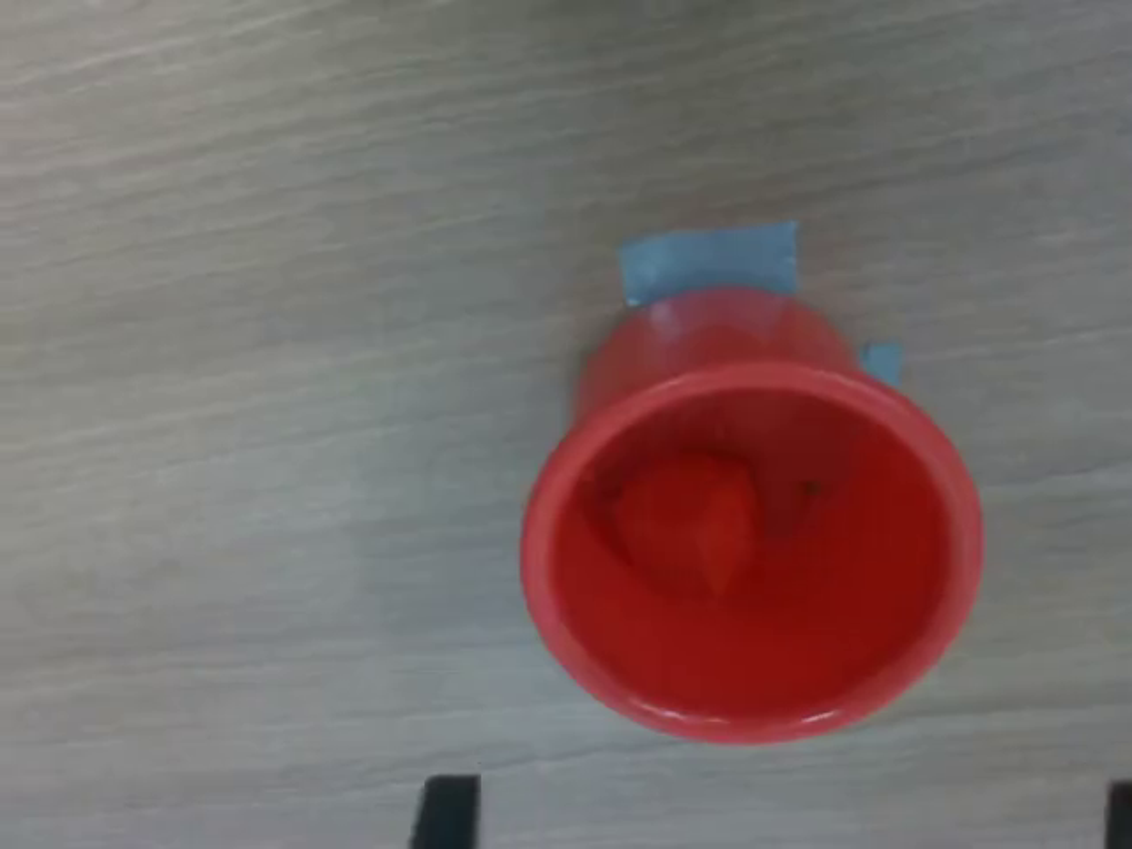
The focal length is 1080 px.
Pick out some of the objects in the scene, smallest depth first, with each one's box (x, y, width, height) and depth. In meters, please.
- blue tape: [619, 221, 179, 85]; 0.274 m
- red cup: [522, 288, 460, 455]; 0.279 m
- blue tape: [860, 343, 44, 44]; 0.282 m

